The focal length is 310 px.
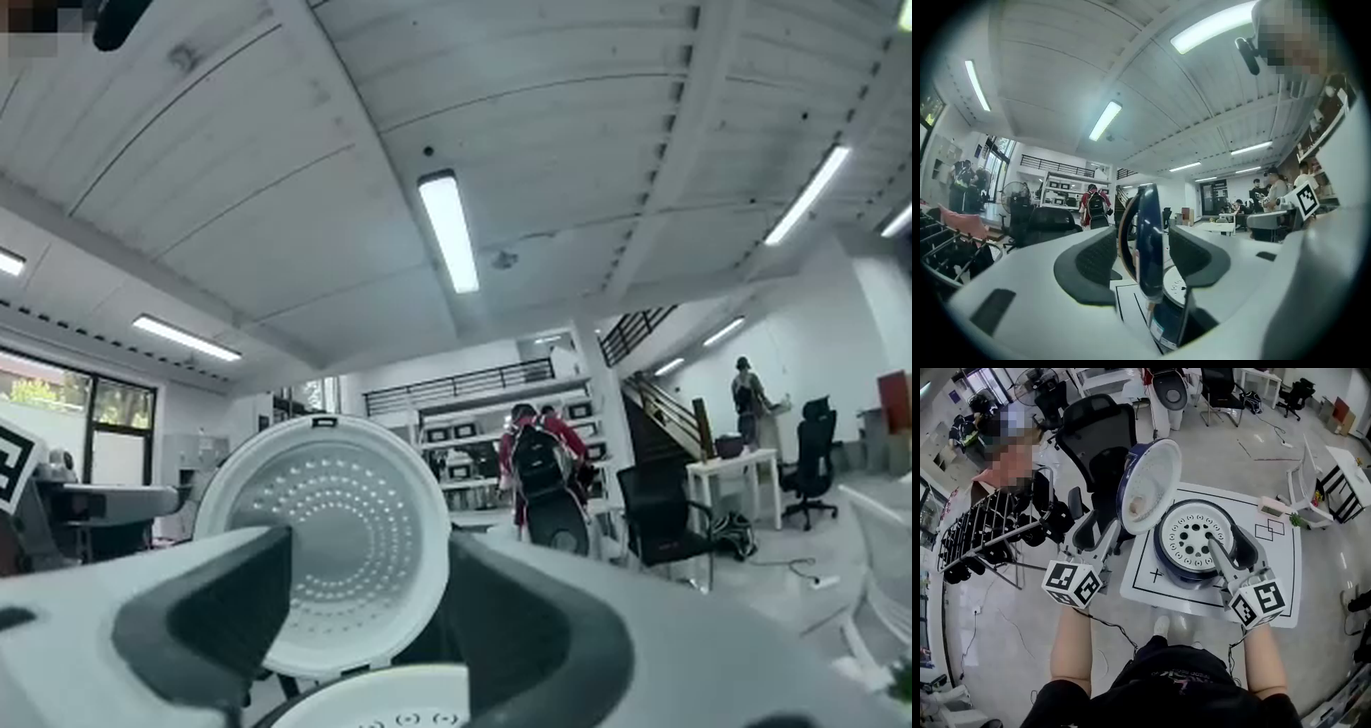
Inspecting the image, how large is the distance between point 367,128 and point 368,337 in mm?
2693

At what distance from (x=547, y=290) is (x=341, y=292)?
2185mm

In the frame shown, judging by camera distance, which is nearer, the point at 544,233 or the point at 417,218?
the point at 417,218

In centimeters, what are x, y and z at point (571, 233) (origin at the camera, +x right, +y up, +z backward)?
(100.6, 109.5, -257.9)

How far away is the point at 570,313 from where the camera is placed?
3.711 m

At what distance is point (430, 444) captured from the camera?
3.203 metres

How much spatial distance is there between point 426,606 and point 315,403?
17.745 feet

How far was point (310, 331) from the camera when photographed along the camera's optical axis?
3.238 metres

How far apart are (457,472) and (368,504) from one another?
9.791 ft

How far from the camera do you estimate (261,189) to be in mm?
1486

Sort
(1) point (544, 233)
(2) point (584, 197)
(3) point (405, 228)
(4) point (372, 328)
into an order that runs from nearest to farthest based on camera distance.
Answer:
(3) point (405, 228) → (2) point (584, 197) → (1) point (544, 233) → (4) point (372, 328)

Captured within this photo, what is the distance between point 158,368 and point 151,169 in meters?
3.174

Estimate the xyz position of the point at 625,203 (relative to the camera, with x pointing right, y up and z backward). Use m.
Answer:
(1.396, 1.259, -2.337)

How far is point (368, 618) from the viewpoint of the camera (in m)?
0.248

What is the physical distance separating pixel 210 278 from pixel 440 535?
8.979ft

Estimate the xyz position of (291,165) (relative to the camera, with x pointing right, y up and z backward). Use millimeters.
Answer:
(-855, 1150, -1415)

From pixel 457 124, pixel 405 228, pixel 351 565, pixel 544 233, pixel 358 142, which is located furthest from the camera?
pixel 544 233

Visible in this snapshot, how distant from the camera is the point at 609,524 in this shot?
10.006ft

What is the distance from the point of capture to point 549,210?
2289mm

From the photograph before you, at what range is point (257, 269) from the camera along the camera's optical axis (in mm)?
2102

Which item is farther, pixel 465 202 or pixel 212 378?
pixel 212 378

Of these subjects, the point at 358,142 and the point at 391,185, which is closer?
the point at 358,142

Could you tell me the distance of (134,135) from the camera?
0.826 metres
